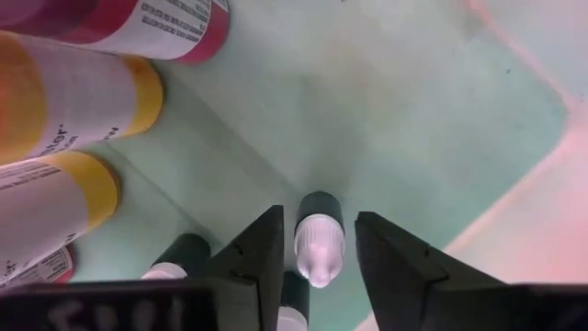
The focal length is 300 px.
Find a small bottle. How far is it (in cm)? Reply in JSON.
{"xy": [319, 238], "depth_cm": 9.6}
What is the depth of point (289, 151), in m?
0.127
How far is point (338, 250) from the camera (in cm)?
9.6
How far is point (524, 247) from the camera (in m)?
0.129
